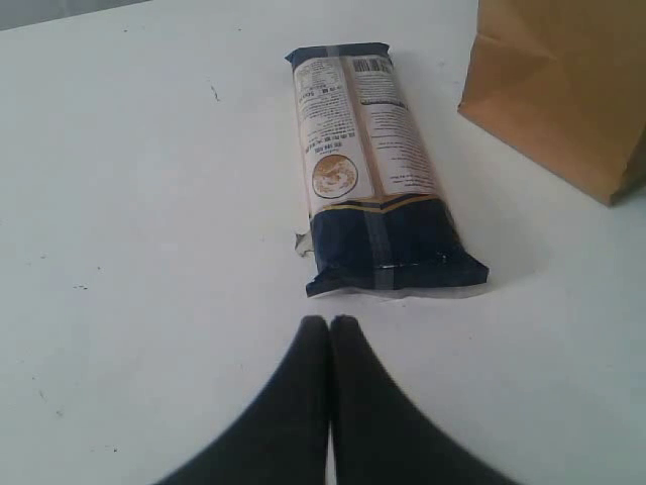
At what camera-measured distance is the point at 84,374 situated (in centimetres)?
26.3

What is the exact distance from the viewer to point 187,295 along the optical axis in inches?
11.67

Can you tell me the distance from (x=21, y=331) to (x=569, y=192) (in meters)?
0.354

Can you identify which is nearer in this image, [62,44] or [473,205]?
[473,205]

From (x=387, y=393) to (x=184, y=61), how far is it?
0.487 meters

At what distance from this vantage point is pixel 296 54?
18.17 inches

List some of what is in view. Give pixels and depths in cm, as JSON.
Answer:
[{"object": "long pasta packet", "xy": [368, 172], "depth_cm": 31.9}]

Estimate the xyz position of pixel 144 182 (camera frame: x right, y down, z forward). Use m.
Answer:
(-0.132, -0.028, 0.375)

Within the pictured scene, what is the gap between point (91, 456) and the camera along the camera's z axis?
0.763 feet

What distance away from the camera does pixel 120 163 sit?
1.292 feet

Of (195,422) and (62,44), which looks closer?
(195,422)

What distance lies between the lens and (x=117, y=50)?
1.743 ft

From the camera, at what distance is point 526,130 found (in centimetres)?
36.8

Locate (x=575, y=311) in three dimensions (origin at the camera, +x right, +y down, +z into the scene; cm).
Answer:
(13.8, 5.0, 27.2)

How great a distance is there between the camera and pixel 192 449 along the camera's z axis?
23.2 centimetres

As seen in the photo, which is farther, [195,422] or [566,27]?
[566,27]

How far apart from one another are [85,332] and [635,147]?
0.339 metres

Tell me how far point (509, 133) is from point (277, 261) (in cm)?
20.4
